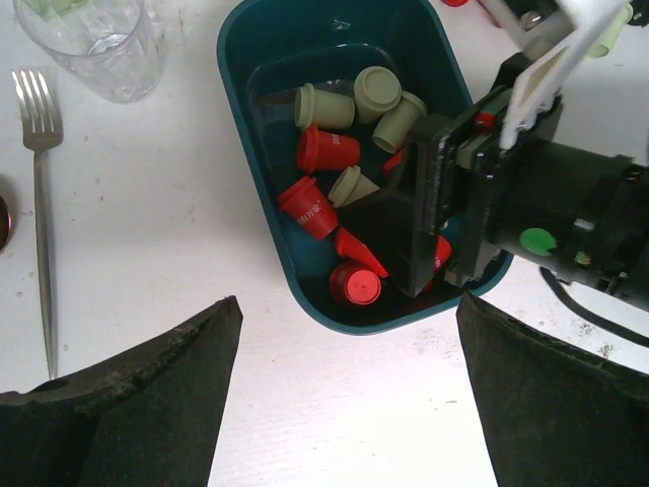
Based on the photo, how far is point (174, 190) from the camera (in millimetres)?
307

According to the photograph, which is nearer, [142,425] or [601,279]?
[142,425]

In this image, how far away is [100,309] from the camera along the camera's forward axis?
0.29 m

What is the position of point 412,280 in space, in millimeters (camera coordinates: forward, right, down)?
(217, 48, 19)

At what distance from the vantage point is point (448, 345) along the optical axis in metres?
0.32

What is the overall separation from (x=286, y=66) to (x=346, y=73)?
2.00 inches

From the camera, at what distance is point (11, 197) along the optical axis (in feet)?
0.95

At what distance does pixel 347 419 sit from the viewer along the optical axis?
0.30m

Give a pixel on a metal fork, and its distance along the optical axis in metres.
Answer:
(41,193), 0.285 metres

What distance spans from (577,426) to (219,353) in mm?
92

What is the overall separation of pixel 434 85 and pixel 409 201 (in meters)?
0.15

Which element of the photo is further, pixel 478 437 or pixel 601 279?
pixel 478 437

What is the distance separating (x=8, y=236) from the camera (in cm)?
28.4

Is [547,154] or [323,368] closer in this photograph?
[547,154]

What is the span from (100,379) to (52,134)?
29.8 centimetres

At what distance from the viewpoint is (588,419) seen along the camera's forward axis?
71 mm

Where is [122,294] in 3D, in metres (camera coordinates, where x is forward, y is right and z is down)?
(0.291, -0.150, 0.037)

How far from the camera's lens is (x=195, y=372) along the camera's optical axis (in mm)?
102
